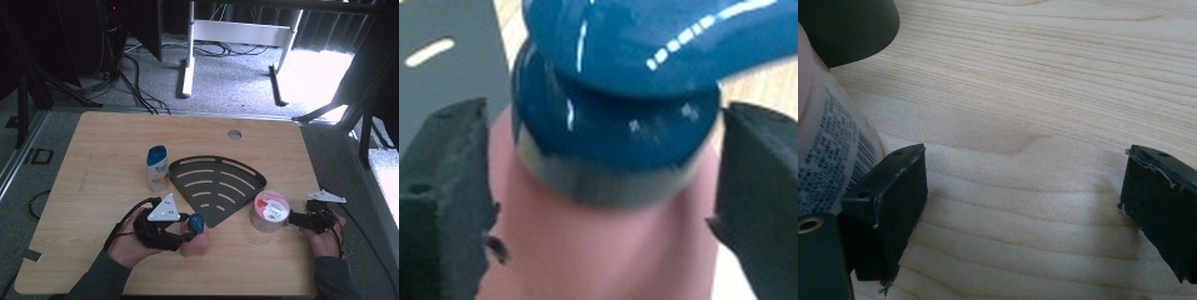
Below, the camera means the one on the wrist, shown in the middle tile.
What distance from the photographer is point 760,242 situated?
92 mm

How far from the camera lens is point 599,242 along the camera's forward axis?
114mm

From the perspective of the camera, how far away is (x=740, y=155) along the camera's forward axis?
99 millimetres

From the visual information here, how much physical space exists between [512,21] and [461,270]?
210 millimetres

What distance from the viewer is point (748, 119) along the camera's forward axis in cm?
9.9

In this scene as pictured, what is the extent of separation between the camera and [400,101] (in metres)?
0.241

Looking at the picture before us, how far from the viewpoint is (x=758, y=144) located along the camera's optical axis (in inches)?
3.63

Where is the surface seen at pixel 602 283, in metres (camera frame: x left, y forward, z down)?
(-0.001, 0.117, 0.028)

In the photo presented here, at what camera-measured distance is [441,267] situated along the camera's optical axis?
0.246ft

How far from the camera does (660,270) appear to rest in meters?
0.119

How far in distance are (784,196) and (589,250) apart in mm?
44

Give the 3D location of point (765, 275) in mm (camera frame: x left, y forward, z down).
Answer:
(-26, 90, 20)

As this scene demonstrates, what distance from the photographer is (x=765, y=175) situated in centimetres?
9.0

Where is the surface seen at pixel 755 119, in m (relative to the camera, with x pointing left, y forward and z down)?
(-0.027, 0.099, -0.005)
